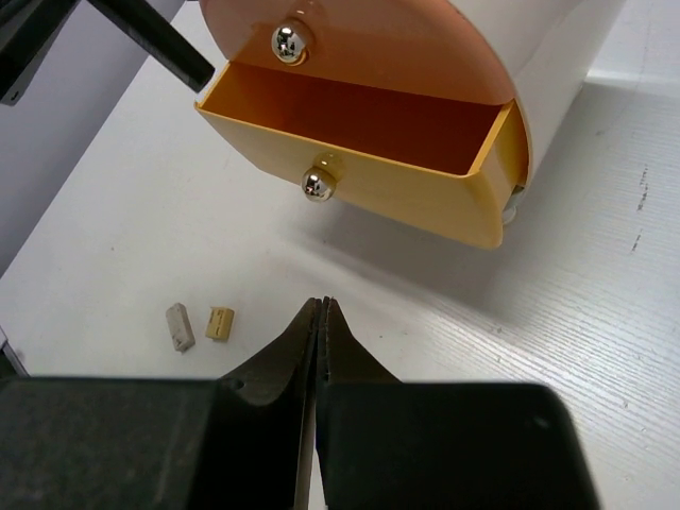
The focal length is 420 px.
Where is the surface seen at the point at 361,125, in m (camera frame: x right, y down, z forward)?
(0.017, -0.106, 0.326)

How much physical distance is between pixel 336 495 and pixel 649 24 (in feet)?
1.546

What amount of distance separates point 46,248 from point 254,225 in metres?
0.445

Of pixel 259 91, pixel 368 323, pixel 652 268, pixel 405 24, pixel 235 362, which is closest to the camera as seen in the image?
pixel 405 24

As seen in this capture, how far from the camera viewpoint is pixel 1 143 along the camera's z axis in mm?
699

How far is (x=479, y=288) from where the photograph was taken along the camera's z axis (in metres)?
0.337

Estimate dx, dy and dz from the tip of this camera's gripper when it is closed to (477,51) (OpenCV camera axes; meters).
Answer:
(0.064, -0.104, 0.023)

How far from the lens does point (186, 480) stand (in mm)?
29

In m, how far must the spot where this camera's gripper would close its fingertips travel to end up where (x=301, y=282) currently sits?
0.273

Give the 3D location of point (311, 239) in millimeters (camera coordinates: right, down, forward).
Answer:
(-30, -23, 435)

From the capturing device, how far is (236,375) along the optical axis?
8.2cm

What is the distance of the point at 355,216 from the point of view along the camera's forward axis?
42.0cm

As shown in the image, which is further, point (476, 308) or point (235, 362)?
point (235, 362)

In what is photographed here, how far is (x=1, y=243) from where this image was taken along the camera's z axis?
2.443ft

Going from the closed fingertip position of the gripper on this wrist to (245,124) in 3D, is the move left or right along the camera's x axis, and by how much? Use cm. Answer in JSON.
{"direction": "left", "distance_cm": 5.5}

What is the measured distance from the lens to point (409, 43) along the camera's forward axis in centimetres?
18.5

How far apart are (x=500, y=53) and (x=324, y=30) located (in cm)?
8.8

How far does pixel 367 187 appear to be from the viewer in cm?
25.0

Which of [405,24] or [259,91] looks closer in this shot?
[405,24]

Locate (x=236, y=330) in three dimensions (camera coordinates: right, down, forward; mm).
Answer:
(-109, 73, 435)

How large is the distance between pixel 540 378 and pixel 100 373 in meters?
0.492

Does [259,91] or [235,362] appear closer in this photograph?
[259,91]

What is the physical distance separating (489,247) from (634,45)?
26.1 cm

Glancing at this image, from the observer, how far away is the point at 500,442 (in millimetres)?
31

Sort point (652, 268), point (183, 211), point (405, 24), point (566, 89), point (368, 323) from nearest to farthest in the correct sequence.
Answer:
point (405, 24)
point (566, 89)
point (652, 268)
point (368, 323)
point (183, 211)

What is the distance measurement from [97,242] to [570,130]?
2.063ft

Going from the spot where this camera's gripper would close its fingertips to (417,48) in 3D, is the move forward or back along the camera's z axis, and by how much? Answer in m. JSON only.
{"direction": "forward", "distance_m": 0.036}
